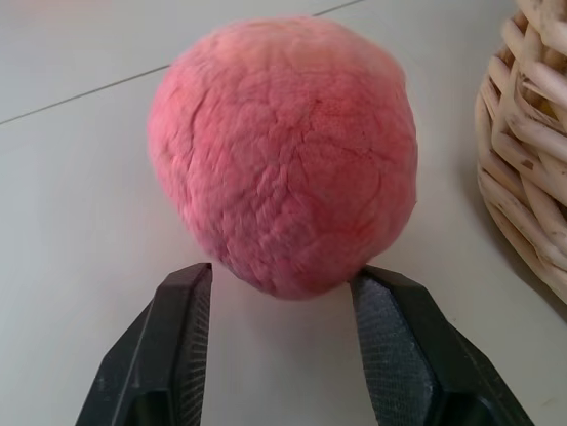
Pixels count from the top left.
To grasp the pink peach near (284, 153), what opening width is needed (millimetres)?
58 millimetres, roughly.

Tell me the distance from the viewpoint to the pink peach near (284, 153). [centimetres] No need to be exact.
Roughly 8 centimetres from the viewpoint.

